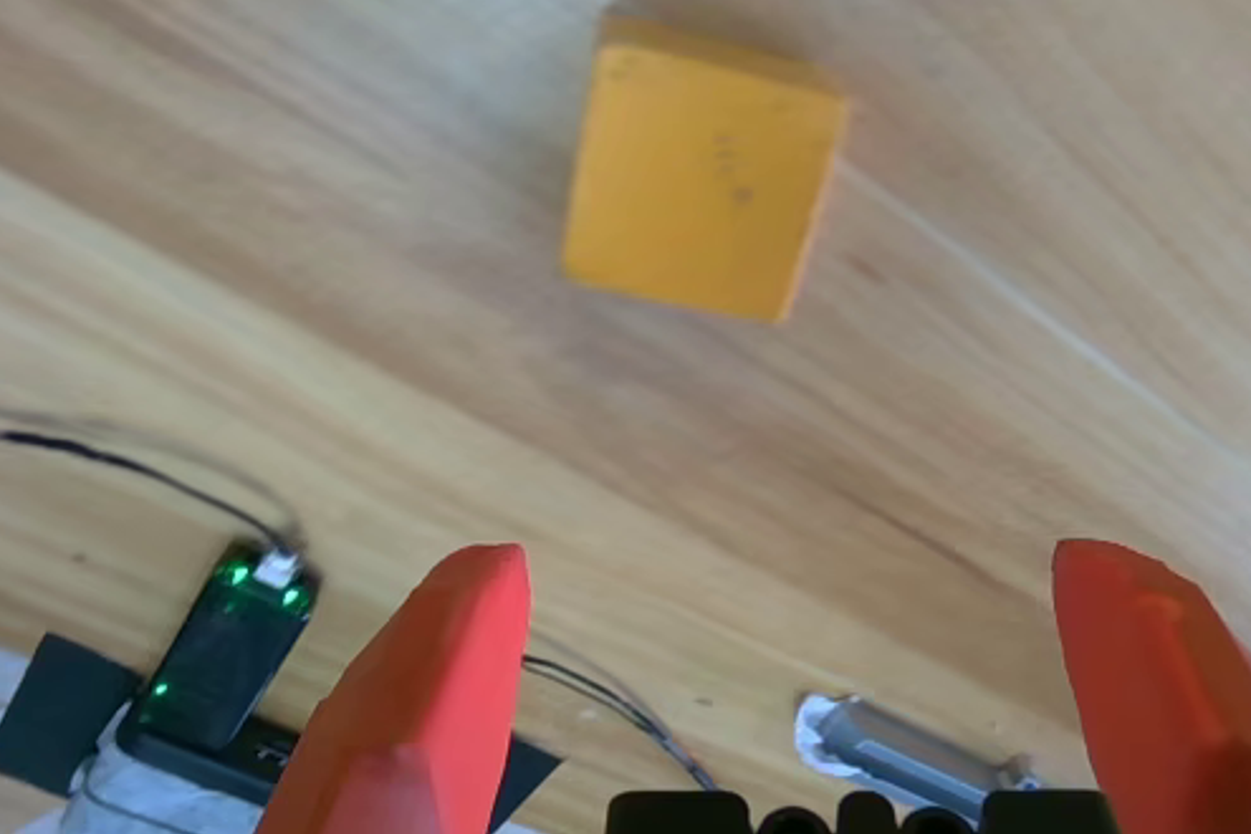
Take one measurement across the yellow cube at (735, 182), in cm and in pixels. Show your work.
Actual size ~ 4.0 cm
Edge pixels: (581, 144), (819, 204)
Size in the image = sqrt((819 - 581)**2 + (204 - 144)**2) = 245 px
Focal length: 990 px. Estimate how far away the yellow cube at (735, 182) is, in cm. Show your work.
Depth = focal length * actual size / size in the image = 990 * 4.0 / 245 = 16.2 cm
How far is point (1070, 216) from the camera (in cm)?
21.0
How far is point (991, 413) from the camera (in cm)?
23.5
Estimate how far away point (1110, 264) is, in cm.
21.7
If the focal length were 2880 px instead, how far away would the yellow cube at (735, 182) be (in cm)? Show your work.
Depth = focal length * actual size / size in the image = 2880 * 4.0 / 245 = 47.0 cm
